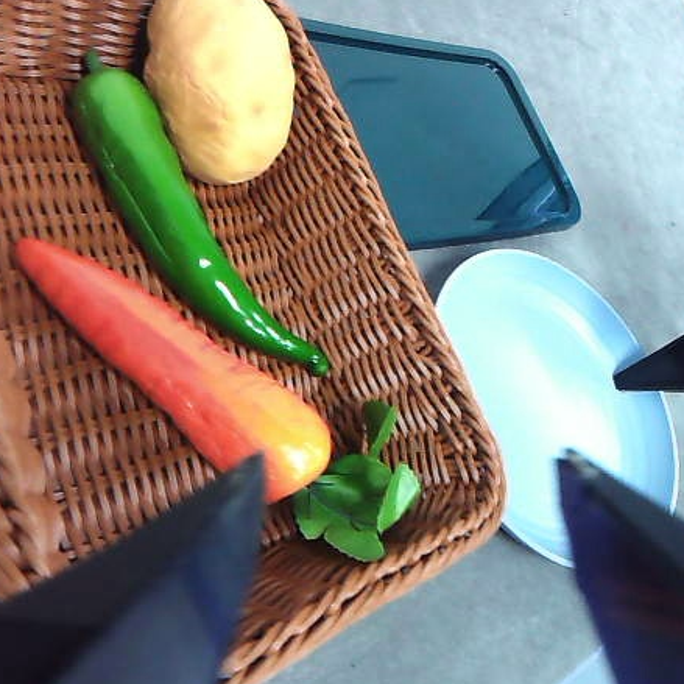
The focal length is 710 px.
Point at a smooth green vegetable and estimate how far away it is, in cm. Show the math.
Pixel: (116, 116)
Endpoints: (83, 78), (269, 354)
Size in the image = √((269 − 83)² + (354 − 78)²) = 333 px
True size ≈ 13.9 cm
Distance = focal length × true size ÷ size in the image = 710 × 13.9 ÷ 333 = 29.6 cm
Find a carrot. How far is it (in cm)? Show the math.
Pixel: (234, 412)
Endpoints: (20, 266), (318, 474)
Size in the image = √((318 − 20)² + (474 − 266)²) = 363 px
True size ≈ 13.7 cm
Distance = focal length × true size ÷ size in the image = 710 × 13.7 ÷ 363 = 26.8 cm
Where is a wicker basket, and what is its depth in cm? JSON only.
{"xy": [67, 458], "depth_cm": 25.5}
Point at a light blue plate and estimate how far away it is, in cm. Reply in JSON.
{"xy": [542, 345], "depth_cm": 46.2}
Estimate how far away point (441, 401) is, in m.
0.317
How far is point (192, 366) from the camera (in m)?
0.266
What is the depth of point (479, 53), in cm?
56.1
